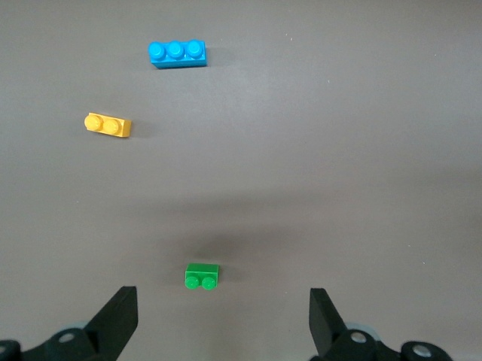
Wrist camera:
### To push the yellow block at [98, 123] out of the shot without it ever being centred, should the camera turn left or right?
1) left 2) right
2) right

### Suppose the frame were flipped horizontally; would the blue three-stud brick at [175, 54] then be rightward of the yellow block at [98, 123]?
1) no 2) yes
1) no

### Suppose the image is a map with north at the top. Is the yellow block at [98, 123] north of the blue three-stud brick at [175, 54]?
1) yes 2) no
2) no

